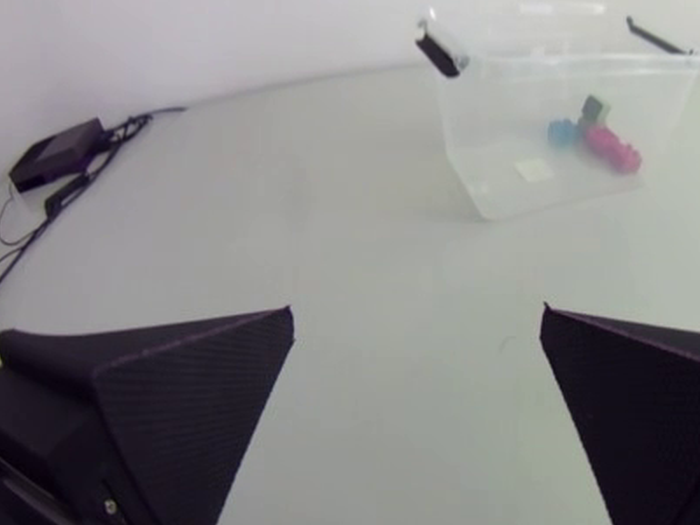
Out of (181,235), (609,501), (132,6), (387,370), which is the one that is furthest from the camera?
(132,6)

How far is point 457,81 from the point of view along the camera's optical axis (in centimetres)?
28.7

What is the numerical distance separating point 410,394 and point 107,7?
2.668 ft

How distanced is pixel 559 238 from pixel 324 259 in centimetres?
23.2

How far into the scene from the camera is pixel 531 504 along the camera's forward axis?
8.19 inches

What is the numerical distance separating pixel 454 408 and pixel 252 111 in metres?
0.579

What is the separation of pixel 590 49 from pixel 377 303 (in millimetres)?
412

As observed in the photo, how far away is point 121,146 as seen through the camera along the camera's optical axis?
0.664m

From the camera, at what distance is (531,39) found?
1.234 ft

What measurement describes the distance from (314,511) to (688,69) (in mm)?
479

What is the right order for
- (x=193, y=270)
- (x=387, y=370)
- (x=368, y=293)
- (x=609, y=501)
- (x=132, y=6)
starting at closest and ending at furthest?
(x=609, y=501) < (x=387, y=370) < (x=368, y=293) < (x=193, y=270) < (x=132, y=6)

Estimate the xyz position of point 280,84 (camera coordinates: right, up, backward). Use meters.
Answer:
(-0.142, 0.334, -0.701)

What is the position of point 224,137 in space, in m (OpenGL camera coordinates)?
(-0.207, 0.194, -0.597)

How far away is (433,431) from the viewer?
0.261 m

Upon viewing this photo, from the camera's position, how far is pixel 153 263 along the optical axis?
1.407 feet

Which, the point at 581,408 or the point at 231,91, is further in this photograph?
the point at 231,91

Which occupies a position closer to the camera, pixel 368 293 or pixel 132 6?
pixel 368 293

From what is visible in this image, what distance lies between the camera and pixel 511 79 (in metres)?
0.242

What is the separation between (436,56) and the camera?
11.78 inches

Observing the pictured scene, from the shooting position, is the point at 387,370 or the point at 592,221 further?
the point at 592,221

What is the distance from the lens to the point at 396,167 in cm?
46.5

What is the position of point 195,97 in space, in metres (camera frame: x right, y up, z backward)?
(-0.324, 0.318, -0.708)
